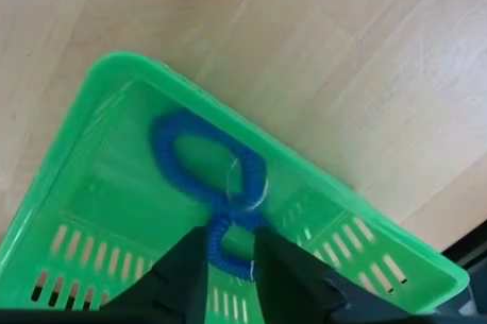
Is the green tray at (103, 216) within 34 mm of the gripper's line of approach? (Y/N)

N

